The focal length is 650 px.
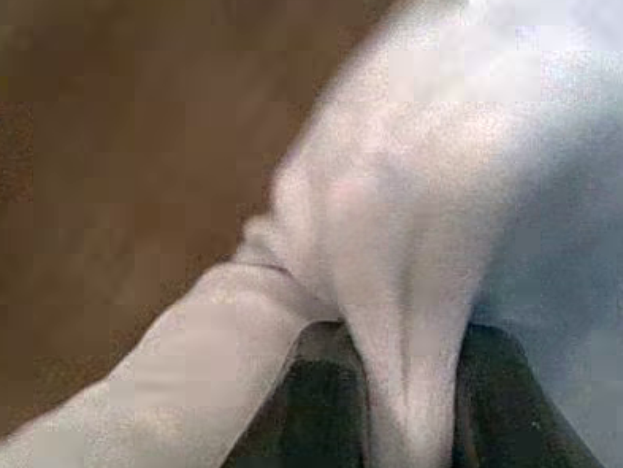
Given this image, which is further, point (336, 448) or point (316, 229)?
point (316, 229)

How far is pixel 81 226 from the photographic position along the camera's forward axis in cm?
34.1

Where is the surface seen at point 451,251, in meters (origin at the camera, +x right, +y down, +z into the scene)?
(0.016, 0.002, 0.075)

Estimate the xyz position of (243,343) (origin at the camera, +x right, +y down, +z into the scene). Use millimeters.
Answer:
(-11, 18, 106)

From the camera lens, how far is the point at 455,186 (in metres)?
0.076

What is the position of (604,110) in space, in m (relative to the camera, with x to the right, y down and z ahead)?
(0.039, -0.016, 0.085)

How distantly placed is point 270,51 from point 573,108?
28.7 cm

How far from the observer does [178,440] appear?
0.311ft

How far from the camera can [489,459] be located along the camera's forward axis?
2.47 inches

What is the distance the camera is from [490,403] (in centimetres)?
6.9

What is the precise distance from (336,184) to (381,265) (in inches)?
0.65

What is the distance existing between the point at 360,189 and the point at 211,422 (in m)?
0.043

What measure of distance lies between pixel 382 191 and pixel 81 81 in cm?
30.3

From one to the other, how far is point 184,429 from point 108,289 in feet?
0.853

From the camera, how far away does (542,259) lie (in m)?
0.082

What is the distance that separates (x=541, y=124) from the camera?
81mm

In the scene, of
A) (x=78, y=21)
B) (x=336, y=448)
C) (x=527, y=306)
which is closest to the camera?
(x=336, y=448)

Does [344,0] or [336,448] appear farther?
[344,0]

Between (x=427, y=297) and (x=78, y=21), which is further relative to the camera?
(x=78, y=21)

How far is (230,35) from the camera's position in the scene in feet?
1.148

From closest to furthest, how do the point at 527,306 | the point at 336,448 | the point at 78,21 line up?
1. the point at 336,448
2. the point at 527,306
3. the point at 78,21

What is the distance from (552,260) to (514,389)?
0.020 meters

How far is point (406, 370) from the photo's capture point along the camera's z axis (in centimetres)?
7.4
